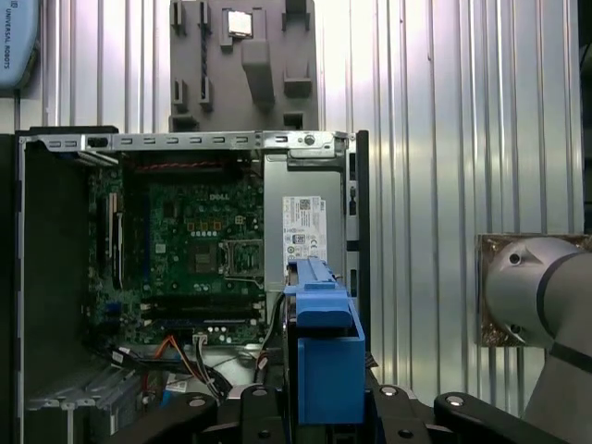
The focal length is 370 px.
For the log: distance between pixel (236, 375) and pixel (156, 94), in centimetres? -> That's roughly 41.3 centimetres.
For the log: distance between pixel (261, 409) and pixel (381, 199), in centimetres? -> That's roughly 45.4 centimetres.
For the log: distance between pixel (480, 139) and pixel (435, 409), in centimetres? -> That's roughly 51.1 centimetres.
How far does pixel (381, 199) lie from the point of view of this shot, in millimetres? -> Pixel (381, 199) sits about 526 millimetres away.
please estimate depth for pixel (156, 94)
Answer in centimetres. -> About 52.5 centimetres.
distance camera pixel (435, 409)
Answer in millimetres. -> Around 110 millimetres.
